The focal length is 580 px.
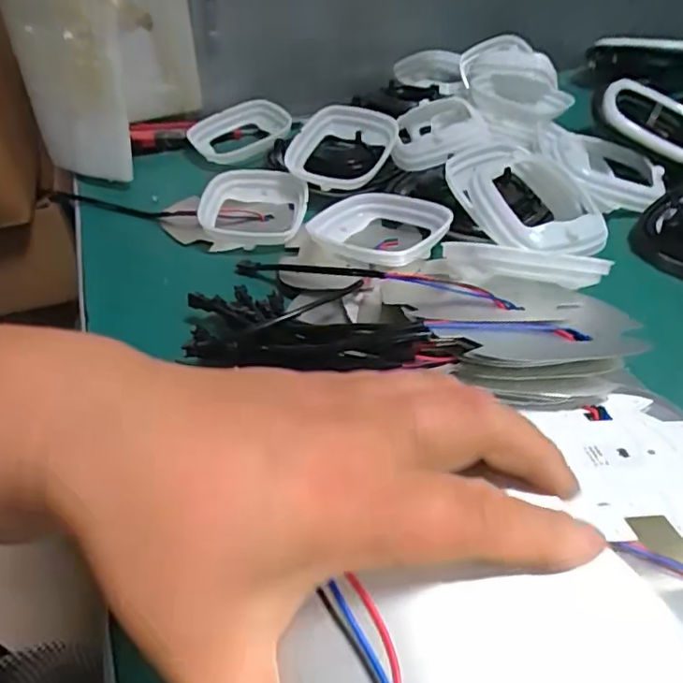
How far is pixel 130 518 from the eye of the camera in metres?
0.152

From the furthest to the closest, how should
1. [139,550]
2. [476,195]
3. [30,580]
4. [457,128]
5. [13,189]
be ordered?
[13,189], [30,580], [457,128], [476,195], [139,550]

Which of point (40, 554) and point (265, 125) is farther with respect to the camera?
point (40, 554)

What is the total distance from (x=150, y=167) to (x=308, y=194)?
9.15 inches

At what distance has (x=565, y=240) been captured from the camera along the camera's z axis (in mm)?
403

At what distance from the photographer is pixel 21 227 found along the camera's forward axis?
121.2cm

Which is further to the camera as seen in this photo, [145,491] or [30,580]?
[30,580]

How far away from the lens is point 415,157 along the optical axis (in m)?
0.515

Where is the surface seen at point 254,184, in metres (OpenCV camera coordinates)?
(-0.081, -0.145, 0.540)

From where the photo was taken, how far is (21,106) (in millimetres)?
1133

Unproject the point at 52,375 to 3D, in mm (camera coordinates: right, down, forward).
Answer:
(-88, 10, 178)

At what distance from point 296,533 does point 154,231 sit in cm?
45.0

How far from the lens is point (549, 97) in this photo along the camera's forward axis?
0.591 m

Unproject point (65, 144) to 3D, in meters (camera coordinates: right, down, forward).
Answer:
(-0.311, -0.221, 0.656)

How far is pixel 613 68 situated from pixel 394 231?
437mm

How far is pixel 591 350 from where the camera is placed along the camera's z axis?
0.311 meters

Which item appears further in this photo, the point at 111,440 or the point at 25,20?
the point at 25,20

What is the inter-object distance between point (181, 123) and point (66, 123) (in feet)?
0.393

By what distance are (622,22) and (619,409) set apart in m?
0.831

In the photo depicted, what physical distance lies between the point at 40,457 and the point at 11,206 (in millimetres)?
1247

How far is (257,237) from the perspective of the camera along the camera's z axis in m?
0.479

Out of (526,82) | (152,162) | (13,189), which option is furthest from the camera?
(13,189)

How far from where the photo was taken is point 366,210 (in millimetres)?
496
